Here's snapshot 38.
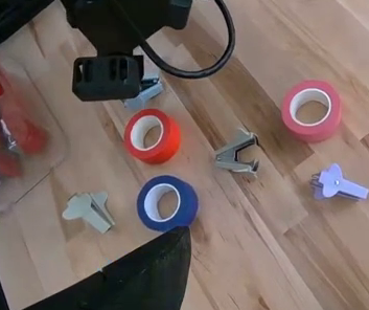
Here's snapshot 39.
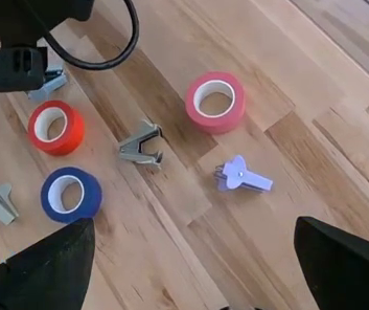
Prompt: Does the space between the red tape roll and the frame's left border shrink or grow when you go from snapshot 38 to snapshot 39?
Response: Shrink

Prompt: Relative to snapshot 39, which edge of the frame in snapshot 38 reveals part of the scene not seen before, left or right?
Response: Left

